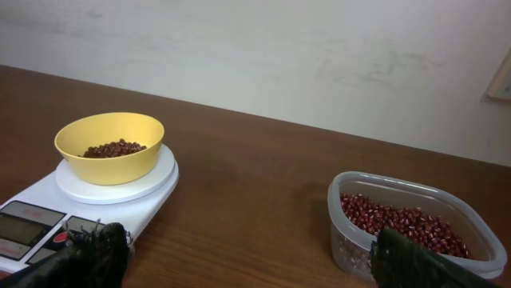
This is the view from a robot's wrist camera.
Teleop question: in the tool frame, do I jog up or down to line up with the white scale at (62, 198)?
The gripper should go down.
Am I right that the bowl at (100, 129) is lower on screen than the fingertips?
No.
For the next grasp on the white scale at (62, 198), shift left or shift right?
Confirmed: left.
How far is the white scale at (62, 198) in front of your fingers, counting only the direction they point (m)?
0.169 meters.
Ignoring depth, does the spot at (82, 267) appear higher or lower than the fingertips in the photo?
The spot at (82, 267) is lower in the photo.
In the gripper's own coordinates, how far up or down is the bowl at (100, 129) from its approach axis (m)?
Shift 0.059 meters down.
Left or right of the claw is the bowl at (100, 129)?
Left!
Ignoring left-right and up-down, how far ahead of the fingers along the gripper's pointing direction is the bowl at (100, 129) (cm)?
About 25.9 centimeters along the axis.
